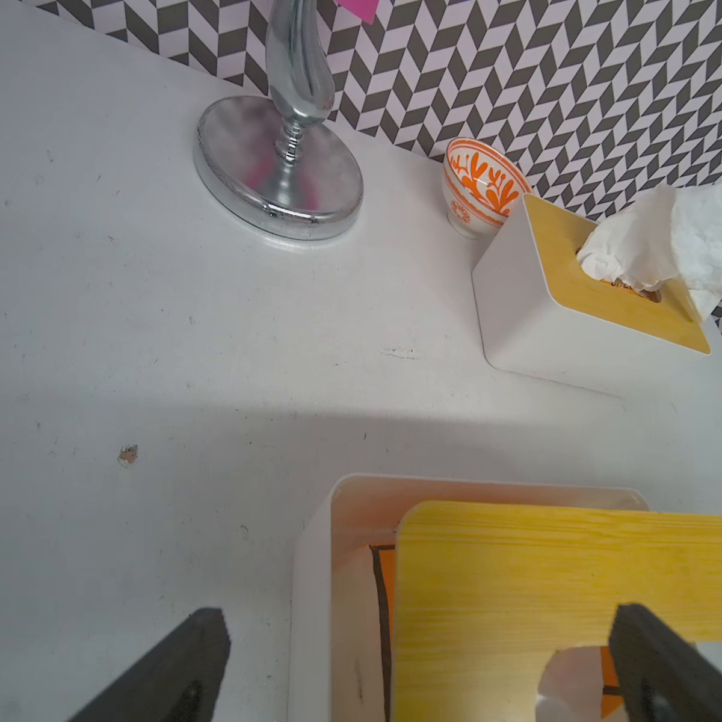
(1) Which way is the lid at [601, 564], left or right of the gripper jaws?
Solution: right
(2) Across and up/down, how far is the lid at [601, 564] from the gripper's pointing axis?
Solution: 7.9 cm right / 4.2 cm down
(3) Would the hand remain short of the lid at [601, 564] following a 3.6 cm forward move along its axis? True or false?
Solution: true
